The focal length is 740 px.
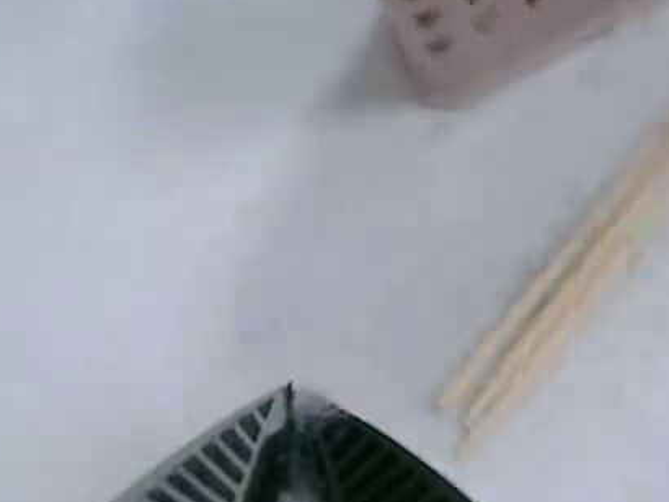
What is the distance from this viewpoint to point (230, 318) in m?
0.269

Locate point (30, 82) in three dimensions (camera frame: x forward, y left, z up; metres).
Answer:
(0.363, 0.147, 0.082)

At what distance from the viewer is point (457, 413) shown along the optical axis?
0.735 feet

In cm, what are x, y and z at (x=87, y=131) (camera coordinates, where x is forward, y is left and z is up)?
(33.3, 11.0, 5.3)

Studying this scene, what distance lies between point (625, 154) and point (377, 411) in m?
0.111

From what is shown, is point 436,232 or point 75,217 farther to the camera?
point 75,217

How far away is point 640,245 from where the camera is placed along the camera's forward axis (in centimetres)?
21.5

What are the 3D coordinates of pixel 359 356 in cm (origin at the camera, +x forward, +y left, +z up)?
(24.3, -0.8, -3.5)

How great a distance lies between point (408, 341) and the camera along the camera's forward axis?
23.7 cm

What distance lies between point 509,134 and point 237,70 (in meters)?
0.121

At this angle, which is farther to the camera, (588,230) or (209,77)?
(209,77)

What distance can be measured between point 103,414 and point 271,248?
3.62 inches

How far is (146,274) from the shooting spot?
0.292 meters

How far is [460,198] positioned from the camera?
244mm

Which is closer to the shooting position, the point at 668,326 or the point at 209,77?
the point at 668,326

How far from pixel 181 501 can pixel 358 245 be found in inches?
6.38

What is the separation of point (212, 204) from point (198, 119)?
4.1 centimetres

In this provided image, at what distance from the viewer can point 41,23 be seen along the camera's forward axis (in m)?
0.375

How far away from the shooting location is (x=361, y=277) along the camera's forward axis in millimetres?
251

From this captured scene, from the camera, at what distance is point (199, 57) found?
318 millimetres

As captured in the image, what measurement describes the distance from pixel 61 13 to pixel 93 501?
0.773ft
